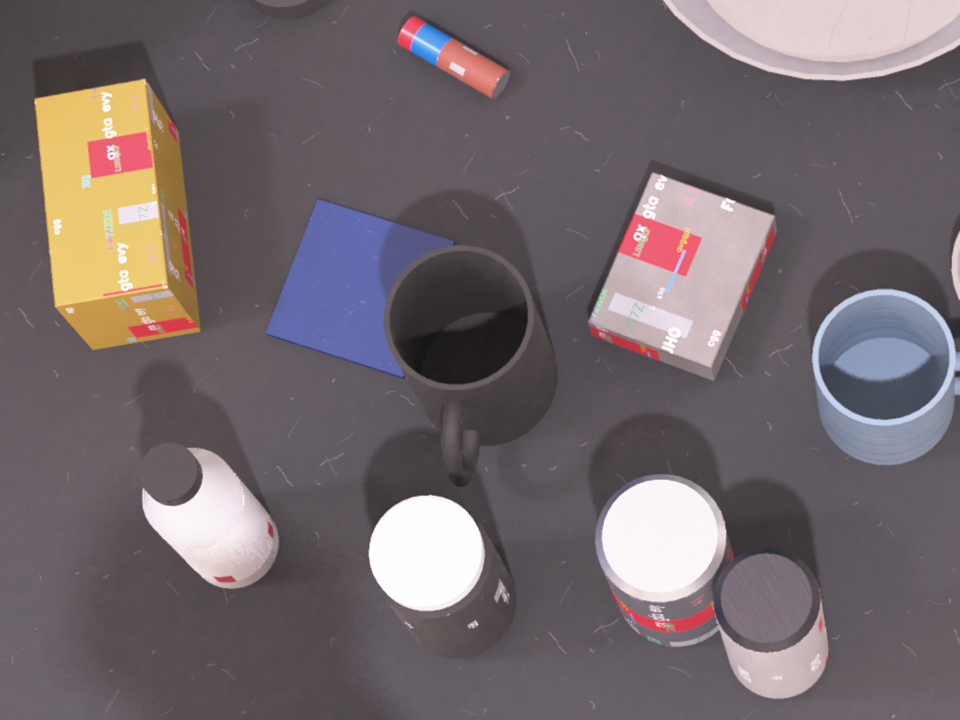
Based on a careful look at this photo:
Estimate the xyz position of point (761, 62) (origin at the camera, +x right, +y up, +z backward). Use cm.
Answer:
(15.4, 16.3, -176.0)

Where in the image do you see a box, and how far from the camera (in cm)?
(683, 276), 174.8 cm

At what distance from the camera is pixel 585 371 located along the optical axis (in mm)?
1770

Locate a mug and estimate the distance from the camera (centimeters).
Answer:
(466, 341), 177.9 centimeters

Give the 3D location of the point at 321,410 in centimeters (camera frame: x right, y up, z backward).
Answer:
(-8.8, -2.8, -178.4)

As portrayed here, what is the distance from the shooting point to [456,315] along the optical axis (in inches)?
69.95

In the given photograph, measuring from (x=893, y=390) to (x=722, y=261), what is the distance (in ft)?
0.381

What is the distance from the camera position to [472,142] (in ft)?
5.960

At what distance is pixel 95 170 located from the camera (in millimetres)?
1751

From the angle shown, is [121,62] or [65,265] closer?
[65,265]

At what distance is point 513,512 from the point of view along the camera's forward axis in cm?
175.2

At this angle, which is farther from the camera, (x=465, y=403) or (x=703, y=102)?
(x=703, y=102)

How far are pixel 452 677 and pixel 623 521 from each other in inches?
6.67

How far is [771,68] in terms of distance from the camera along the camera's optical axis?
1757 mm

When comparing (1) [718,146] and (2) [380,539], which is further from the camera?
(1) [718,146]

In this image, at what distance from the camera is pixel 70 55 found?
1865 mm

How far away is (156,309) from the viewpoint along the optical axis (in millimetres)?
1760

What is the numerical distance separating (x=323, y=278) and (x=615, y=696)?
29.0cm

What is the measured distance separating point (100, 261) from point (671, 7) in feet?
1.129
